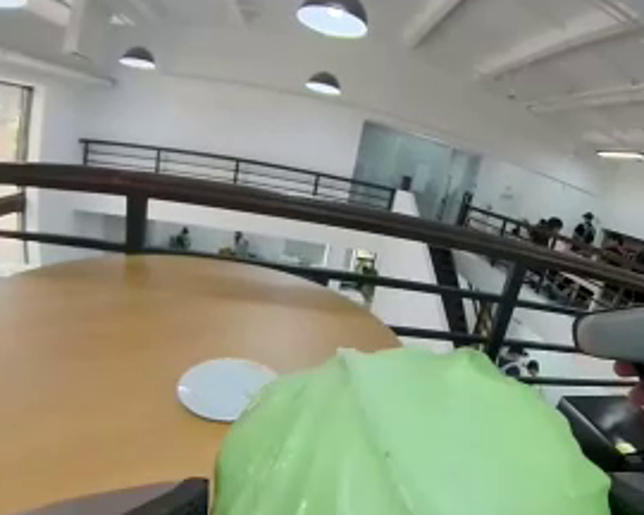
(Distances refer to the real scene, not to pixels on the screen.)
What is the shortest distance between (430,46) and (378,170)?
8.290ft

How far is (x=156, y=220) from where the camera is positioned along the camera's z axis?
6525 mm

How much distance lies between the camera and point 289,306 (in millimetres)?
886

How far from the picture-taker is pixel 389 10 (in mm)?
5333

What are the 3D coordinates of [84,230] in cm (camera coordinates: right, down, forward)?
(-395.2, -52.0, 572.8)

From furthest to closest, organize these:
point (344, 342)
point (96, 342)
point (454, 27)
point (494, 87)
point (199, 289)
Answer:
point (494, 87) > point (454, 27) > point (199, 289) > point (344, 342) > point (96, 342)

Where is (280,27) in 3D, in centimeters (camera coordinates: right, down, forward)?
(-89.2, -421.0, 624.2)

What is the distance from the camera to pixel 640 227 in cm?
547.9

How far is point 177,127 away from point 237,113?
1.142 m

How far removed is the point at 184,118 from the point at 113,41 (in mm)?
1851

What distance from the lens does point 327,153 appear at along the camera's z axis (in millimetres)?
6797

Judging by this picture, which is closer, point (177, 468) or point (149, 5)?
point (177, 468)

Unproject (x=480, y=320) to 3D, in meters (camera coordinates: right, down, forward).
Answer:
(2.473, 0.975, 5.198)

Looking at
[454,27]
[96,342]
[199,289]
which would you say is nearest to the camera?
[96,342]

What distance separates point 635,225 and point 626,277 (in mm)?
6630

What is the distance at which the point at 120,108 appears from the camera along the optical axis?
647.5 centimetres

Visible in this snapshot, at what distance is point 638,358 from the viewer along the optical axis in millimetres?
137

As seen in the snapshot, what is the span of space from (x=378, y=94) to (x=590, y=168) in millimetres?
4999

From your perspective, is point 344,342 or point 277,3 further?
point 277,3

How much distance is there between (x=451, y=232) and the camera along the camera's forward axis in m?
1.187

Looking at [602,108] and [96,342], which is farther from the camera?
[602,108]

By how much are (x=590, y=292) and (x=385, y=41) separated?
569.5 centimetres

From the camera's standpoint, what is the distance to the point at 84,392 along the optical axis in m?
0.471
